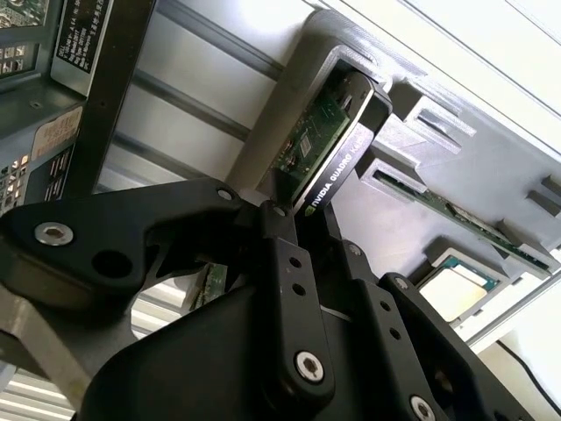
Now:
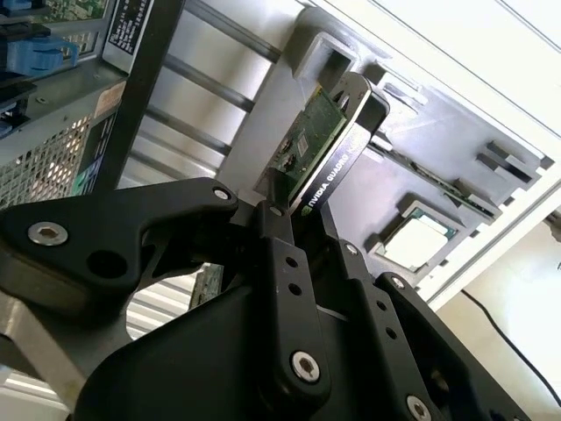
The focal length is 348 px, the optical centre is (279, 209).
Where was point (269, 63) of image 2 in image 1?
[269, 81]
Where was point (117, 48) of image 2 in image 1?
[69, 64]
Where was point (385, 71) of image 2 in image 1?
[418, 92]
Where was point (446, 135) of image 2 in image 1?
[490, 169]
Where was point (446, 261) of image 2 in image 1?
[481, 311]
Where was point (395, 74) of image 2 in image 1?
[431, 95]
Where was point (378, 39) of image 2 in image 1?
[408, 51]
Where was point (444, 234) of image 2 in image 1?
[483, 286]
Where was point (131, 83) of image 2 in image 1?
[89, 109]
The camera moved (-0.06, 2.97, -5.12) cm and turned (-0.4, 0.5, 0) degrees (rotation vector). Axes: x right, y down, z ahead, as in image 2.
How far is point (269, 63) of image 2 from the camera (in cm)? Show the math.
Same point in image 1: (269, 81)
Lens distortion: small
Without the rotation = (269, 81) rotated by (0.4, -0.5, 0) degrees = (266, 78)
Shift in y = 78 - 63 = 15 px
Pixels from centre = 78 - 209 = -131 px
Depth = (focal length * move down - pixels from centre * move ahead) / shift = (348 * 2.97 - (-131) * (-5.12)) / 15 = (1033.56 - 670.72) / 15 = 362.84 / 15 = 24.2 cm
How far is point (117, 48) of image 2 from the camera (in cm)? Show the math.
Same point in image 1: (69, 64)
Lens distortion: small
Without the rotation = (69, 64) rotated by (0.4, -0.5, 0) degrees = (64, 60)
Shift in x = 64 - 117 = -53 px
Pixels from centre = 64 - 279 = -215 px
Depth = (focal length * move right - pixels from centre * move ahead) / shift = (348 * (-0.06) - (-215) * (-5.12)) / (-53) = (-20.88 - 1100.8) / (-53) = -1121.68 / (-53) = 21.2 cm
